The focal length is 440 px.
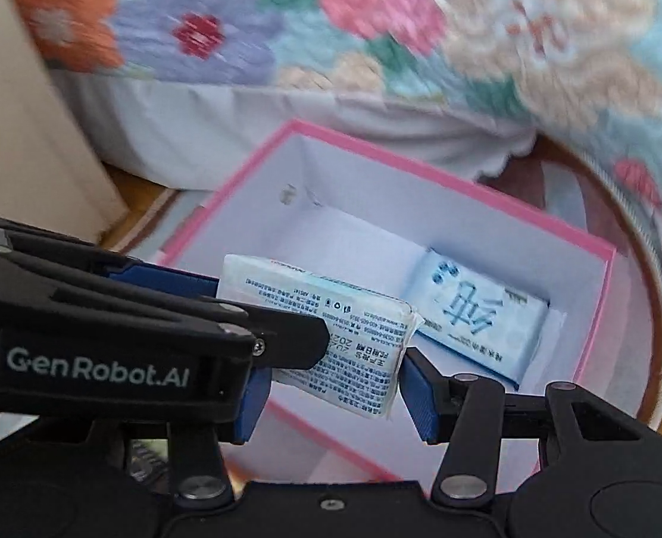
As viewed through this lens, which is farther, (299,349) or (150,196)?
(150,196)

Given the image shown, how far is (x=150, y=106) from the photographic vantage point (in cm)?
41.3

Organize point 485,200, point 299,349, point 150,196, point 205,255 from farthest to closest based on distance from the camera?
point 150,196, point 205,255, point 485,200, point 299,349

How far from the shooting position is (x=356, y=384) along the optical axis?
0.396 ft

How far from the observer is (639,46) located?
0.521 feet

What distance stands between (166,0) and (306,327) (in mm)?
352

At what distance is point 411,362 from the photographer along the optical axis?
115 mm

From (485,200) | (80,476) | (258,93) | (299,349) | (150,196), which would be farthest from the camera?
(150,196)

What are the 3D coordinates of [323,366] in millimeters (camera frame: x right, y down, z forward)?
(-2, 27, 122)

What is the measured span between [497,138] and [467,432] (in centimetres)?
33.2

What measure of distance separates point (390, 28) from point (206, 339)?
0.315 metres

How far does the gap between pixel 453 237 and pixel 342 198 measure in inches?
4.37

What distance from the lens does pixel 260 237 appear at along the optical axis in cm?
39.6

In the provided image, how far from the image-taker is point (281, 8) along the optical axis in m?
0.333

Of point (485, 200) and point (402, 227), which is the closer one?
point (485, 200)

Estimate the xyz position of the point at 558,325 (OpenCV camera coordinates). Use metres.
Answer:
(0.195, 0.049, 0.344)

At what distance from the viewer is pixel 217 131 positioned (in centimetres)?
42.1

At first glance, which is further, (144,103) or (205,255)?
(144,103)

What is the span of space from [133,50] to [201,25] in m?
0.078

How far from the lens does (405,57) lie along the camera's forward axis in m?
0.325

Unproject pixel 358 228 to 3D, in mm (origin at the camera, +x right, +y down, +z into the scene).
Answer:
(27, -38, 423)

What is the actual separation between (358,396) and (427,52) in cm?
27.4

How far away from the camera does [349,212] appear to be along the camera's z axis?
0.424 metres
